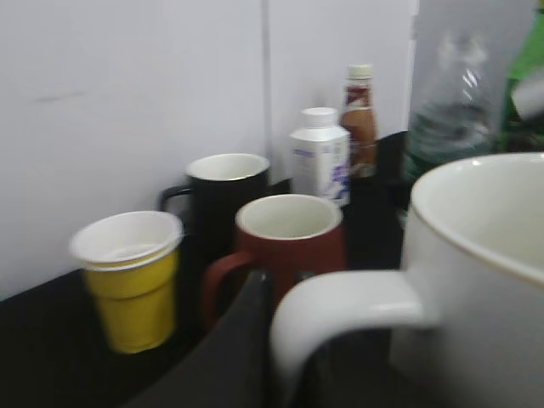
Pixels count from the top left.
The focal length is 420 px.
### distance from camera to the white milk bottle @ <320, 162> (millimeters)?
523

### distance from camera to point <405, 96> (millimeters)?
908

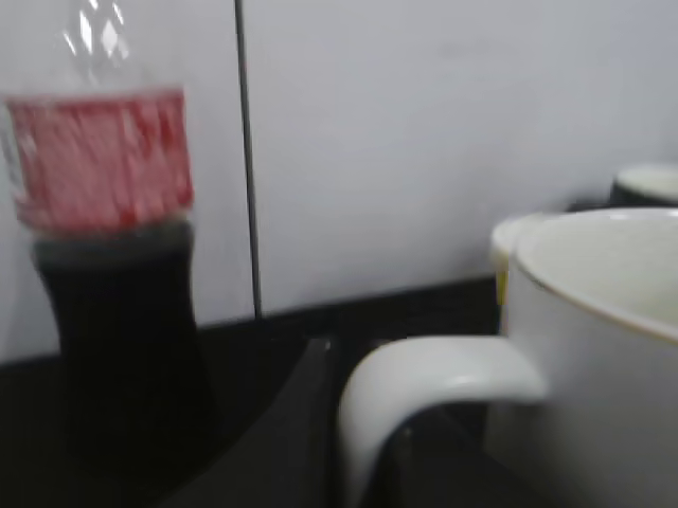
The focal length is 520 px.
### distance from camera to point <532, 25> (millimeters)?
355

### distance from camera to point <259, 133> (millimeters)?
310

